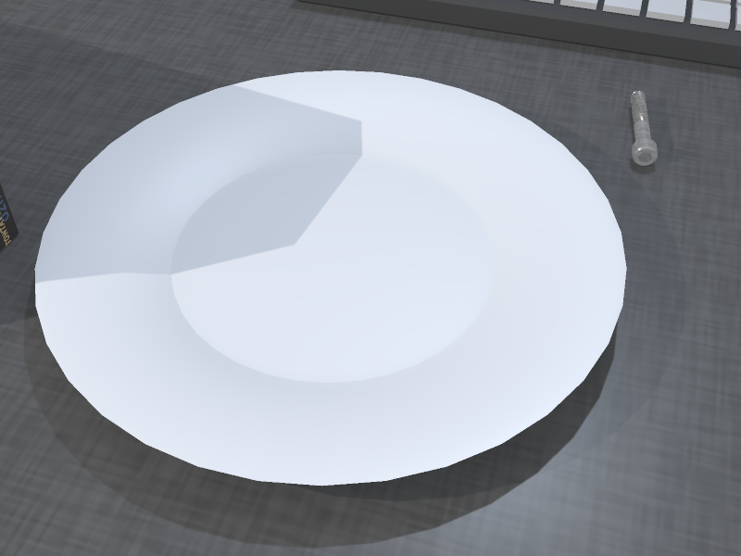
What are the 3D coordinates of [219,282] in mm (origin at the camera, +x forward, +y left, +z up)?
(307, 50, -1)

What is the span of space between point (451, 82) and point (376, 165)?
7.0 centimetres

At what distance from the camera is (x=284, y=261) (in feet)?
1.029

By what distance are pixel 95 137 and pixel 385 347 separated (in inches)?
6.33

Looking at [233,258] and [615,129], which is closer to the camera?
[233,258]

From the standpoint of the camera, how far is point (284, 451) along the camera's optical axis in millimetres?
250

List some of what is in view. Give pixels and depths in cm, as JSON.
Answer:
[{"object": "plate", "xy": [330, 277], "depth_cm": 30.8}]

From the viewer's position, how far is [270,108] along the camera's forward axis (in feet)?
1.188

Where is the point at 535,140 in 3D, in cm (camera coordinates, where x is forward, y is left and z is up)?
(34.5, -6.2, 5.2)

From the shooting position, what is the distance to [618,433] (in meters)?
0.270

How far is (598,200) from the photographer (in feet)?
1.050

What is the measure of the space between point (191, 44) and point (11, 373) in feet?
0.626

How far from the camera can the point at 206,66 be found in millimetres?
404

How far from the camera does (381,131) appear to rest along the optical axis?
357 millimetres

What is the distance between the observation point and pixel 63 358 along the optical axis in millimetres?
271

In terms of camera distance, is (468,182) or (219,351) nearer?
(219,351)

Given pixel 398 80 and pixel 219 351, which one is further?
pixel 398 80

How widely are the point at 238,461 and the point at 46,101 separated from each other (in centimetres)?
21.1
